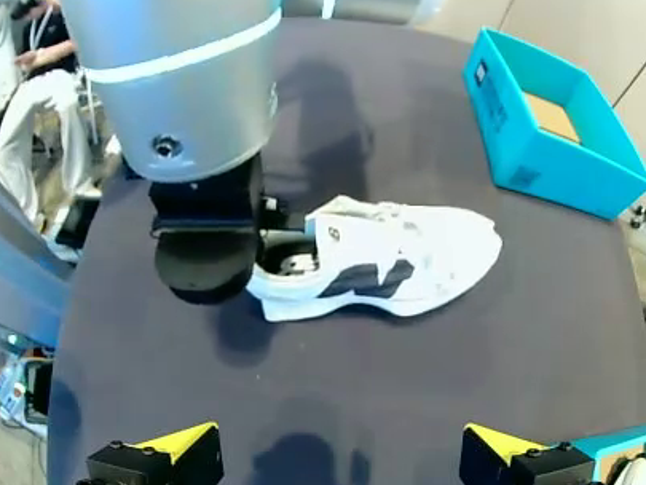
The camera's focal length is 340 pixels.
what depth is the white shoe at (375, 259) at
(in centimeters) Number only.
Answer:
31.3
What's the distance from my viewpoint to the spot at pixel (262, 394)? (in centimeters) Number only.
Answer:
34.3
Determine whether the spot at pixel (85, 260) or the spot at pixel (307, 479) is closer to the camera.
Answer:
spot at pixel (307, 479)
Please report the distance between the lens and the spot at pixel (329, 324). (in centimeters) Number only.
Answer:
38.5
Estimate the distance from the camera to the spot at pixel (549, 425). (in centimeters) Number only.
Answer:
32.3
